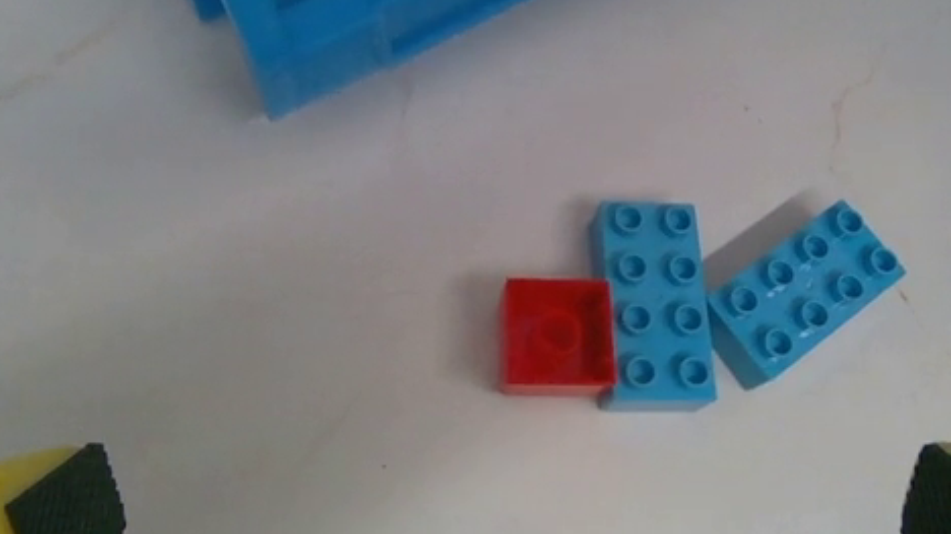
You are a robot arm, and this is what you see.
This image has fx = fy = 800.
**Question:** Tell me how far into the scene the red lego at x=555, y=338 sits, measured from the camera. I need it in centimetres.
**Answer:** 23.4 cm

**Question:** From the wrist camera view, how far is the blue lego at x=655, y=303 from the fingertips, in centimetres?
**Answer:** 15.8 cm

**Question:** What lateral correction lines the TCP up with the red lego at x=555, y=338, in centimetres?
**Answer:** right: 1.6 cm

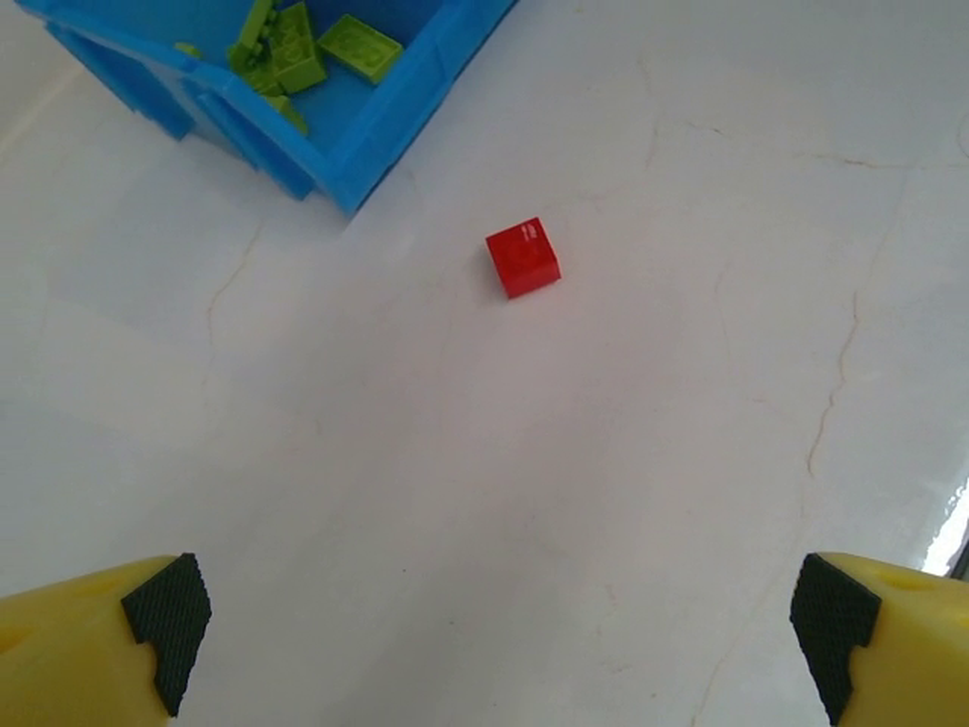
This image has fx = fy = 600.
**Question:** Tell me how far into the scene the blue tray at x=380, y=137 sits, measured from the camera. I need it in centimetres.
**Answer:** 34.8 cm

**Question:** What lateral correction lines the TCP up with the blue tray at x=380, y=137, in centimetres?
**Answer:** left: 6.5 cm

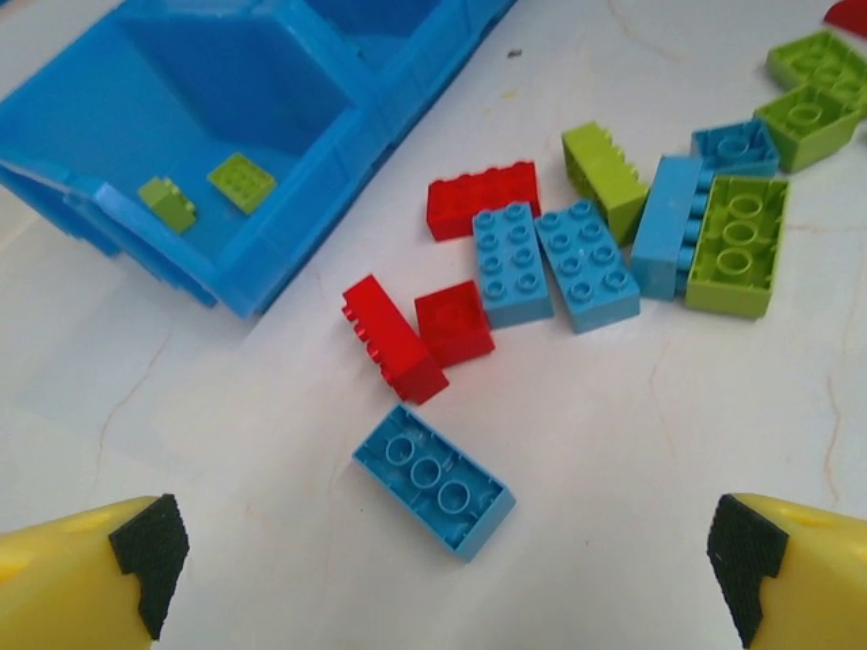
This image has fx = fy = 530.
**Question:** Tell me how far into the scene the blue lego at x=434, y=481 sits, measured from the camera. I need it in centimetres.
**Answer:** 21.6 cm

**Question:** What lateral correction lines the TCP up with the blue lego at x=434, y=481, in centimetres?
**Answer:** left: 0.2 cm

